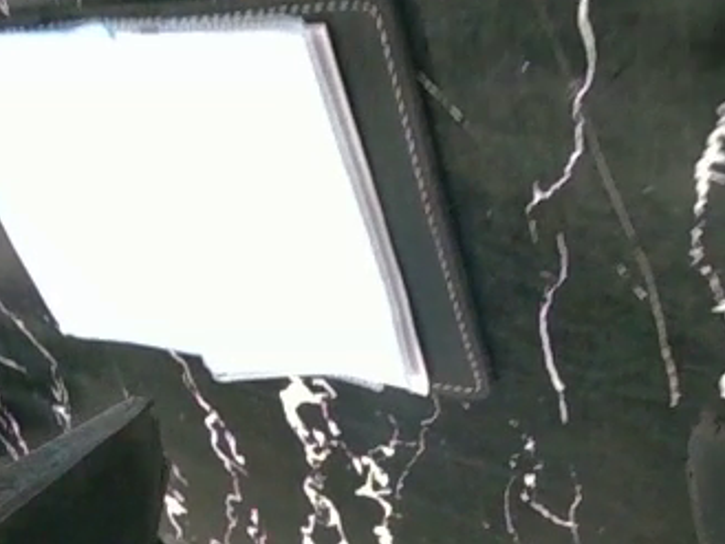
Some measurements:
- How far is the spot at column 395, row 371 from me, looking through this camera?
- Around 9.2 inches
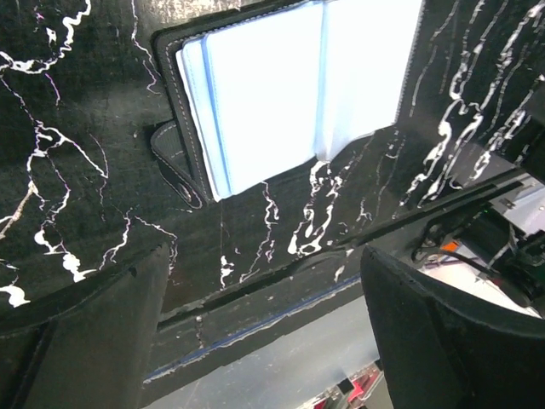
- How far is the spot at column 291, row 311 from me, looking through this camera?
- Around 16.1 inches
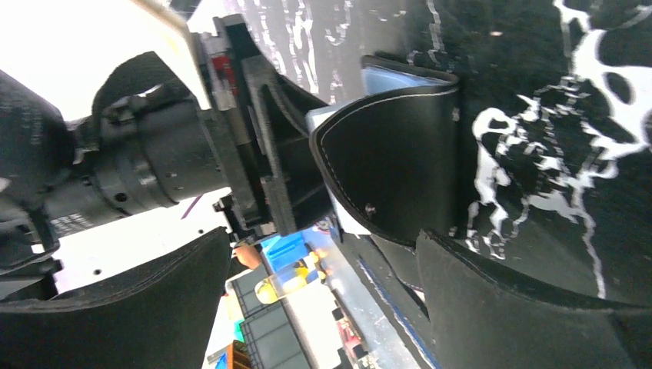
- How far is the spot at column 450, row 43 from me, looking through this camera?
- Around 5.4 inches
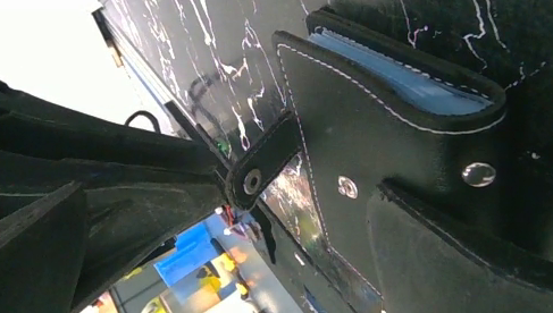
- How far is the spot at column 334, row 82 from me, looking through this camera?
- Around 5.3 inches
